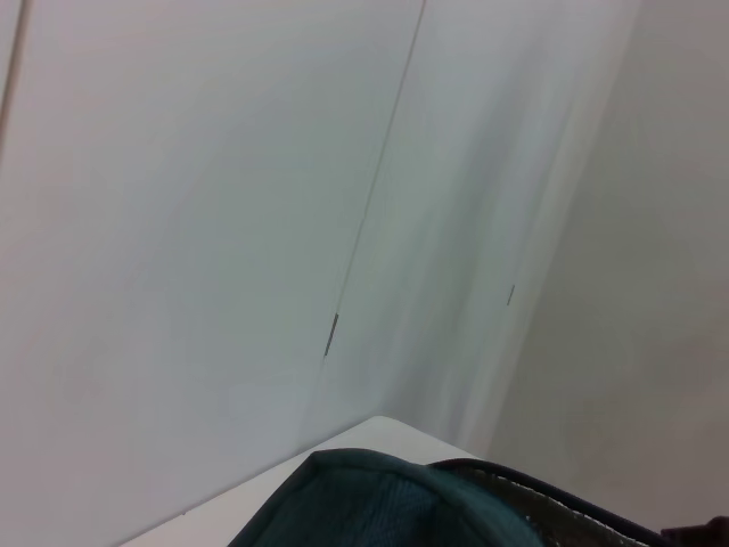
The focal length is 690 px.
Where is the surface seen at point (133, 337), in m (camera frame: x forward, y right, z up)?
(0.410, -0.132, -0.036)

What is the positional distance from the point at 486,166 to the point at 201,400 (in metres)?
0.562

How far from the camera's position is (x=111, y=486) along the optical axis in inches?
17.25

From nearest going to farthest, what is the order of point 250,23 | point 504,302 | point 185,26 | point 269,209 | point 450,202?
point 185,26, point 250,23, point 269,209, point 450,202, point 504,302

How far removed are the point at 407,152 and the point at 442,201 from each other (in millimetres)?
150

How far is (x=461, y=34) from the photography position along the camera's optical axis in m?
0.696

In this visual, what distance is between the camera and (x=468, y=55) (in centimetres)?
73.2

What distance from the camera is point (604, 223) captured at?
5.280 feet

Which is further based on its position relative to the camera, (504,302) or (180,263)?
(504,302)

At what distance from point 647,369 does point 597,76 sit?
65.7cm

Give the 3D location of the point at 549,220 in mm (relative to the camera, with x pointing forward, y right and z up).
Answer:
(1431, 395, 116)

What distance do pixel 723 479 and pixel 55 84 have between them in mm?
1598

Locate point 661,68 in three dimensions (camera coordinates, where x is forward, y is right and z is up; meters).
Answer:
(1.551, 0.672, 0.461)

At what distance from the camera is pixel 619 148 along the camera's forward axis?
1593 mm

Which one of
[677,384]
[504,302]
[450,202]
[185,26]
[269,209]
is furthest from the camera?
[677,384]

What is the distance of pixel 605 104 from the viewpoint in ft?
5.196

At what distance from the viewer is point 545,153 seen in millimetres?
1194

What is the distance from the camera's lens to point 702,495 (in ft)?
5.006

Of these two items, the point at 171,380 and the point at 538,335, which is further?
the point at 538,335

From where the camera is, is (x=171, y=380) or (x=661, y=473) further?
(x=661, y=473)

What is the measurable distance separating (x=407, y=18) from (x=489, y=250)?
0.548m

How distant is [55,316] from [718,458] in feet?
5.023

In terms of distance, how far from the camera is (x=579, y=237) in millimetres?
1636
